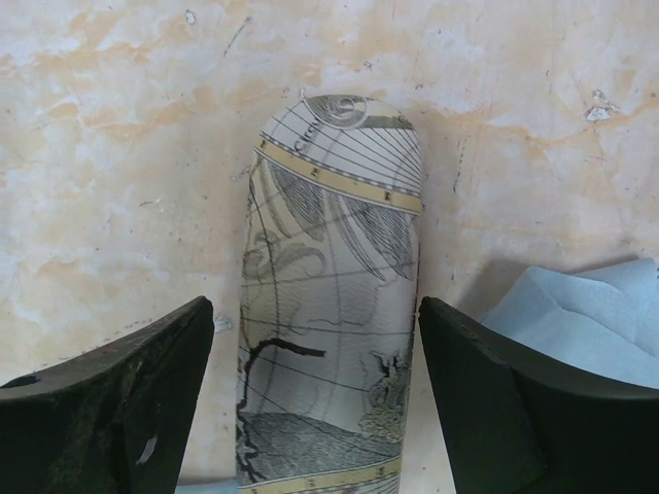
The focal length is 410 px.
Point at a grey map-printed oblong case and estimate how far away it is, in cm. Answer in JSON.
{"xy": [331, 261], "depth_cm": 12.7}
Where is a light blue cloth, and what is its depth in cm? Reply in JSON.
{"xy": [593, 319], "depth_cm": 13.8}
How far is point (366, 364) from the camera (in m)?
0.13
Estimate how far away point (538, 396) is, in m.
0.07
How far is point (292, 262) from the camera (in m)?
0.13
